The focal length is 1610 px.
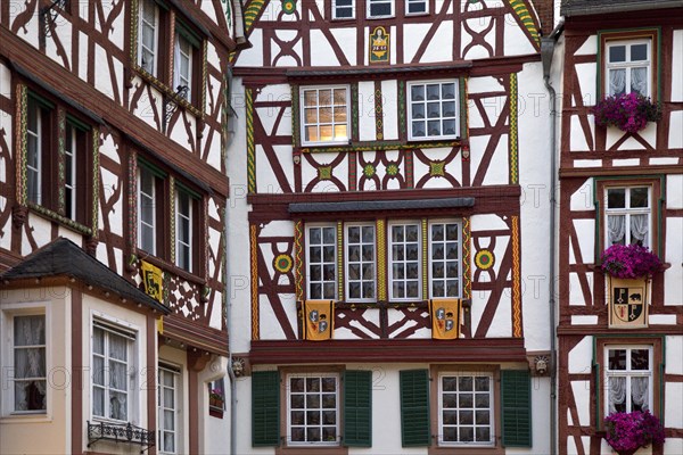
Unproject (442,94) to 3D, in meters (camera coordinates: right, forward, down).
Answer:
(1.79, 28.62, -2.36)

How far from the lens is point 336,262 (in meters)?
28.5

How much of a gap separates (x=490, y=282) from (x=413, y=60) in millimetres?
4203

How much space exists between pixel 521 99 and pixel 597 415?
18.6 ft

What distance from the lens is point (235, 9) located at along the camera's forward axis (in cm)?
2467

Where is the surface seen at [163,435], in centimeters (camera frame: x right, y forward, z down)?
(-233, 2103, 271)

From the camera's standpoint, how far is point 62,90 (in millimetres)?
17344

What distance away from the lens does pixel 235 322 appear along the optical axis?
93.9 ft

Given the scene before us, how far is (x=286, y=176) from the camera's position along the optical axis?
94.5ft

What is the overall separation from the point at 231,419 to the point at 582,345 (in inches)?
246

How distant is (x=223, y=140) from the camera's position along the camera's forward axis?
2331cm

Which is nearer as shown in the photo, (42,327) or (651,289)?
(42,327)

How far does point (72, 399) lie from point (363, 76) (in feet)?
46.4

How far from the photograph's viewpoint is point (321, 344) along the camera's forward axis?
92.5 ft

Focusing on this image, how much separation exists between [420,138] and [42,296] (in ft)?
44.9

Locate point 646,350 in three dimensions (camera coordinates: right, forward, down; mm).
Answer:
(5065, 26797, 2055)

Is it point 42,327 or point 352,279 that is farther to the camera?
point 352,279

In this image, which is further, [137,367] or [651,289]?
[651,289]

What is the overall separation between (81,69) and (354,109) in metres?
11.2

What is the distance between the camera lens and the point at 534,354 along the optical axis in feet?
90.2

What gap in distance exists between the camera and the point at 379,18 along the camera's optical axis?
28922 mm
